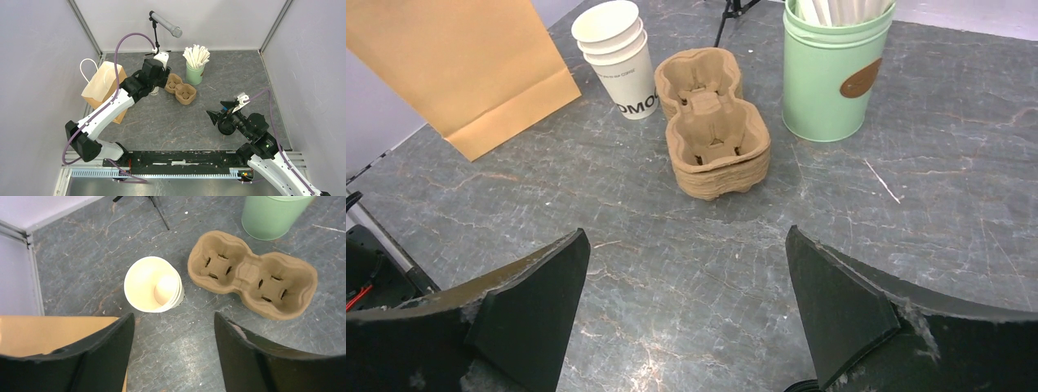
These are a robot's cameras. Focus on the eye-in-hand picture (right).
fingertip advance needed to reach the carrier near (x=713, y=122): 10 inches
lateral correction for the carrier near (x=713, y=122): right
